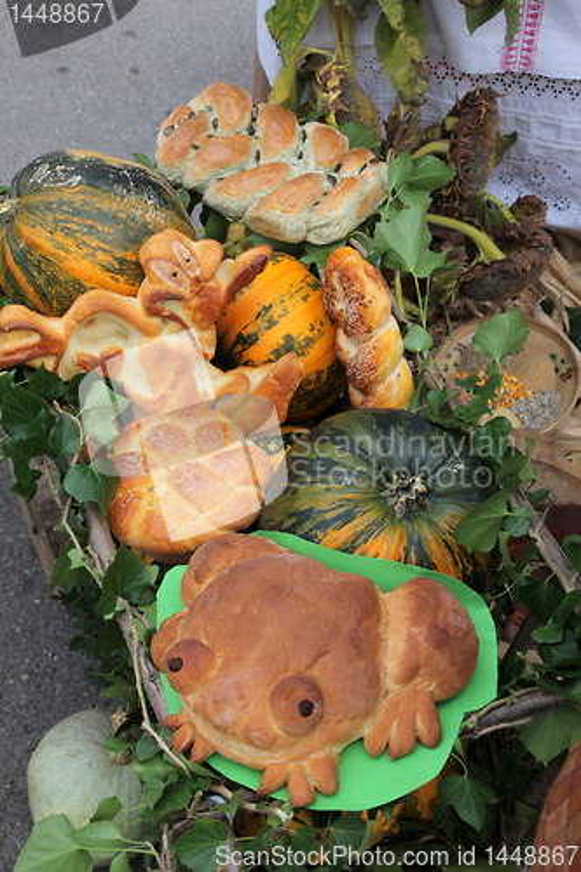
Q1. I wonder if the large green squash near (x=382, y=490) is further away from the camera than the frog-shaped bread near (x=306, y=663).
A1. yep

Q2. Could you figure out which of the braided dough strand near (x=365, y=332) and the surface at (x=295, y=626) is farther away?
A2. The more distant is the braided dough strand near (x=365, y=332).

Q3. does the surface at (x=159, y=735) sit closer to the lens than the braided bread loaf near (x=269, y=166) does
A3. yep

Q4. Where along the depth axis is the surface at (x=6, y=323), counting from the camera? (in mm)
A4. About 1147 mm.

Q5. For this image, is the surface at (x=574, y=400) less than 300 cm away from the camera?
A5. yep

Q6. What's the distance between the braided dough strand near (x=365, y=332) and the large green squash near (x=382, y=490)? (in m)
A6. About 0.216 m apart.

